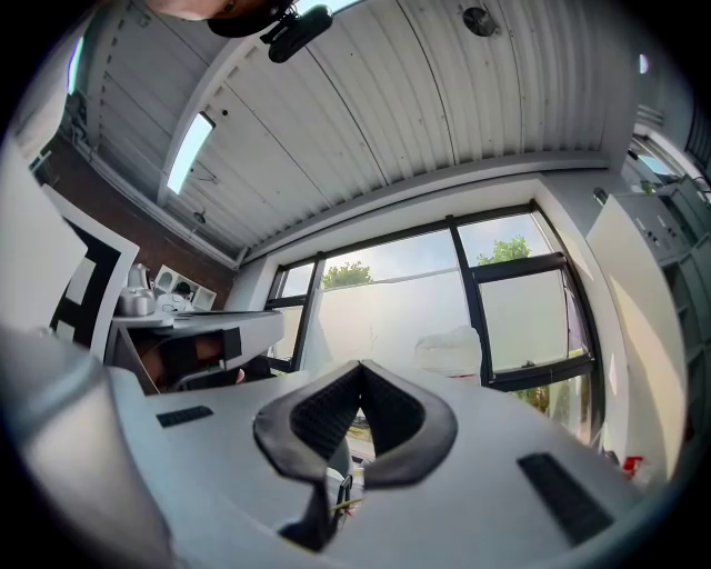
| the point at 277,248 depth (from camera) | 2.50 metres |
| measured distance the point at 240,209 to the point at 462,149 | 2.80 metres |
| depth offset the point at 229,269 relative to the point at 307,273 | 0.46 metres |
